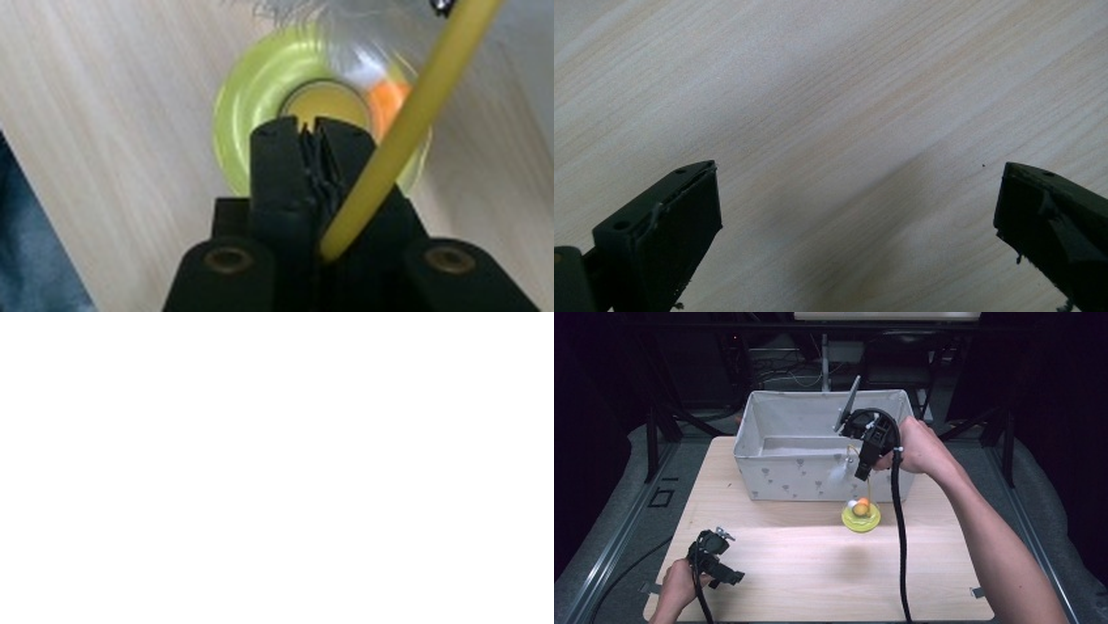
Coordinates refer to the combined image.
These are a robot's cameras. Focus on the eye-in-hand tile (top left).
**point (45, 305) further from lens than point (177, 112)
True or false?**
true

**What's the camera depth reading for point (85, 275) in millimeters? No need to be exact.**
401

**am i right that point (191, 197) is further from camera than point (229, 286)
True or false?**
true

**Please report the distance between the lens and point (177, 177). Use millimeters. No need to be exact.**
388

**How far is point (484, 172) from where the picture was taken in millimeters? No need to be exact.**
380

